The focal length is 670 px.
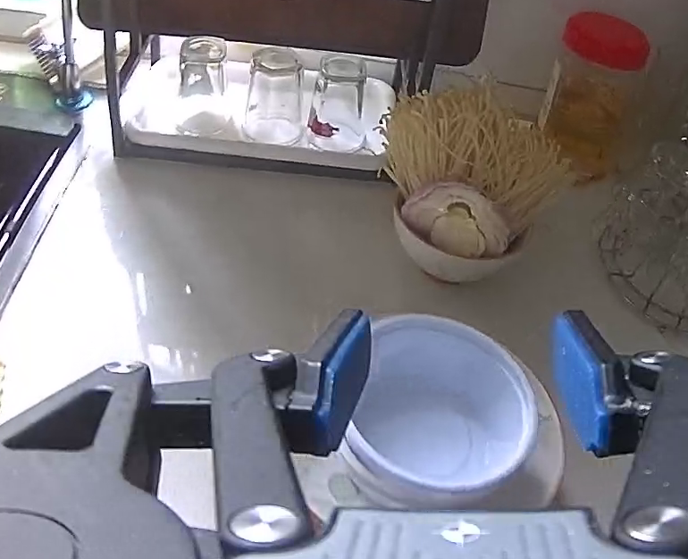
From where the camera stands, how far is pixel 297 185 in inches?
24.73

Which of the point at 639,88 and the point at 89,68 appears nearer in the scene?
the point at 639,88

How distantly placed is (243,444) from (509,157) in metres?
0.490

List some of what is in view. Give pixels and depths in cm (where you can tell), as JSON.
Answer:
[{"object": "plate", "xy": [549, 456]}, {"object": "white bowl", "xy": [435, 419], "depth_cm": 42.5}, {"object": "small bowl", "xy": [448, 263], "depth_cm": 51.1}, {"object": "pale counter", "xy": [180, 262], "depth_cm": 54.6}]

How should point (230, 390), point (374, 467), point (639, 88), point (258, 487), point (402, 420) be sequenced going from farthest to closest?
point (639, 88), point (402, 420), point (374, 467), point (230, 390), point (258, 487)

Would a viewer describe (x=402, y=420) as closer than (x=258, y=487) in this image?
No

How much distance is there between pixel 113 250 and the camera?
0.545m

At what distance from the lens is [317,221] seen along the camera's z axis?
1.975ft

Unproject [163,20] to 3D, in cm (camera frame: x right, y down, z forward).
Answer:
(-18.1, -24.0, 59.9)

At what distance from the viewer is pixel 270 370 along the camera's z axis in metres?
0.108

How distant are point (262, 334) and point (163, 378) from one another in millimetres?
84

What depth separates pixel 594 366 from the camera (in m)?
0.110

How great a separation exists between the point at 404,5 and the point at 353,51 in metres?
0.075

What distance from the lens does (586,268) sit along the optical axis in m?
0.601

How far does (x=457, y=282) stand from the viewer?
57.0cm

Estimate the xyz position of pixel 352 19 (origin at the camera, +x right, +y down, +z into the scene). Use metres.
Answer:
(0.003, -0.229, 0.565)

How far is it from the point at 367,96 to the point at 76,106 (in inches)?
12.44

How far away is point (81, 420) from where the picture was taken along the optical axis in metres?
0.093
